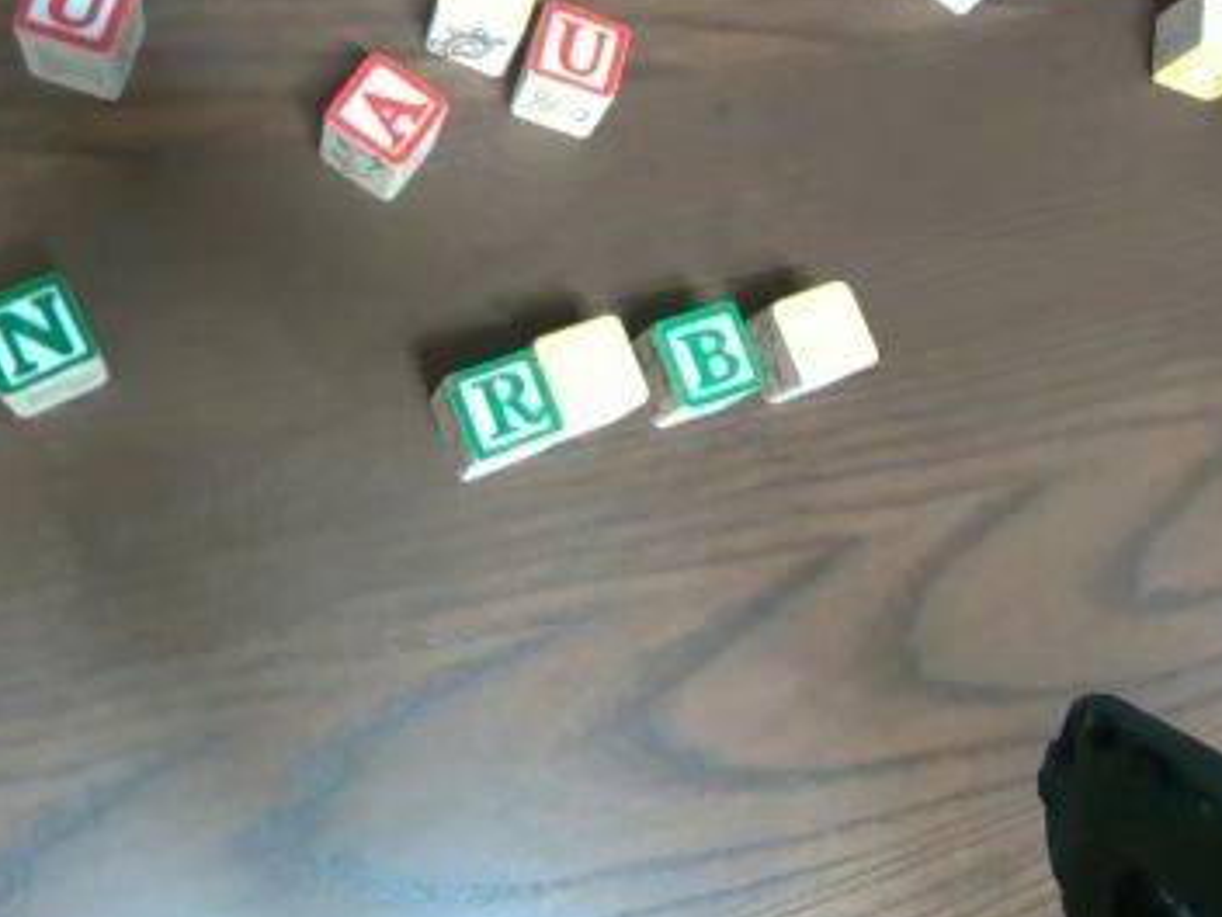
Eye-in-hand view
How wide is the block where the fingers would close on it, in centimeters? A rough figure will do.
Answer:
3cm
